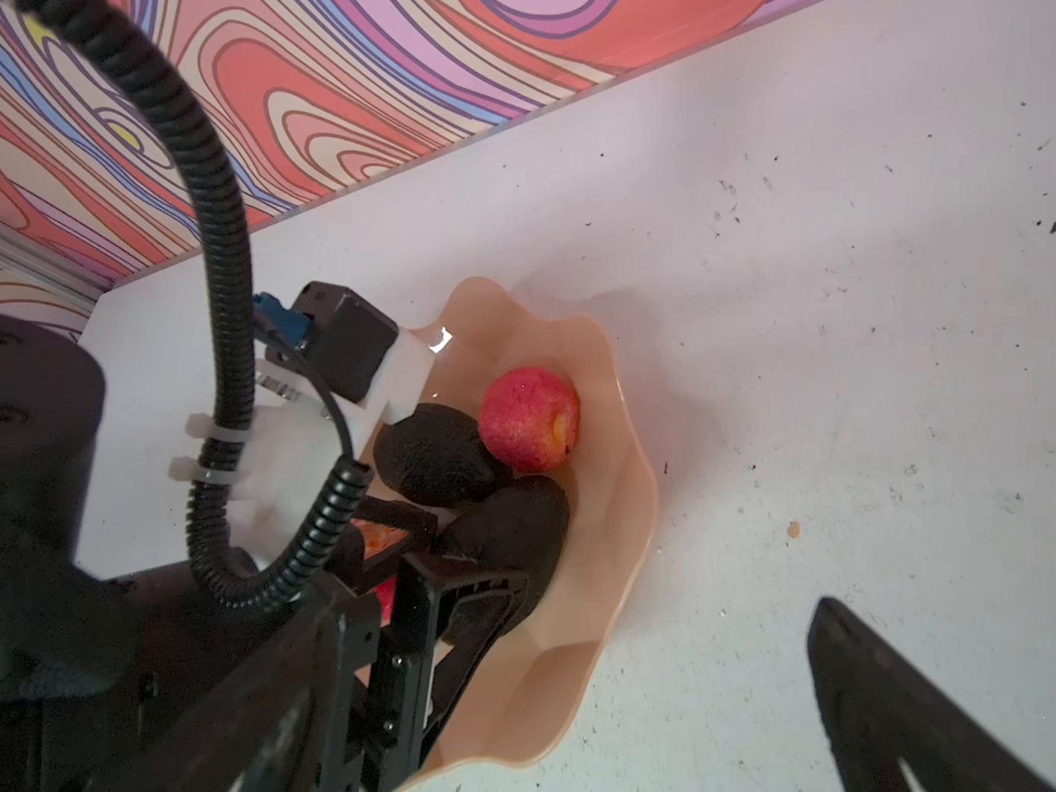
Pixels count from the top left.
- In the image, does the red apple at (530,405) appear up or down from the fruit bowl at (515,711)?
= up
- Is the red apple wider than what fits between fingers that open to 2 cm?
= yes
